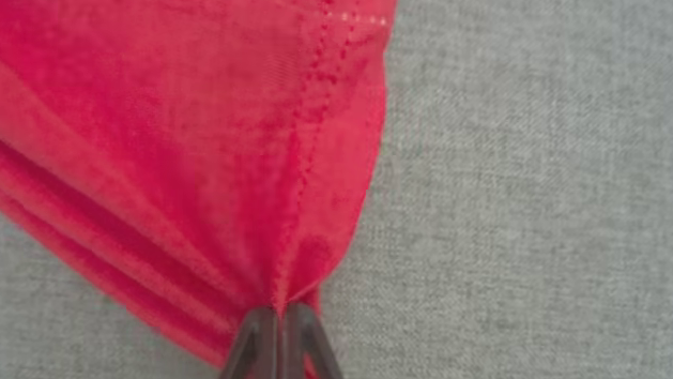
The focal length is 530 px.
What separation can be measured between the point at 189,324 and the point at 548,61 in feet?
0.321

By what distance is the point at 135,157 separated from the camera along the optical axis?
0.107m

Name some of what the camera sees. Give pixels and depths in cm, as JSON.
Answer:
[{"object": "jersey", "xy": [212, 95], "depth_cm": 11.1}]

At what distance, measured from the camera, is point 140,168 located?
107 millimetres

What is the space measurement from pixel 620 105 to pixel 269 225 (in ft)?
0.279

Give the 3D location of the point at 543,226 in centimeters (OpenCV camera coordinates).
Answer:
(4.5, 0.8, 11.9)

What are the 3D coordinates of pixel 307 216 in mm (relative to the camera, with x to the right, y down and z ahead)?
(-6, 6, 108)

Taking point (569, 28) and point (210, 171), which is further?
point (569, 28)

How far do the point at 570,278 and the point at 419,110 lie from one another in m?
0.050

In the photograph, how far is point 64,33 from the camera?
0.109 metres

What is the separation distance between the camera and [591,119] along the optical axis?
127mm

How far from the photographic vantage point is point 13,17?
4.28 inches

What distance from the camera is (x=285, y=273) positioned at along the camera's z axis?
10.5 cm

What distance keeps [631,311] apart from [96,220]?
0.387ft

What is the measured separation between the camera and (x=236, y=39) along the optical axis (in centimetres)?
11.4

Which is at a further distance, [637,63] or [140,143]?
[637,63]

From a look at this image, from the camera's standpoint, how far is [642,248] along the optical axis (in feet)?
0.400
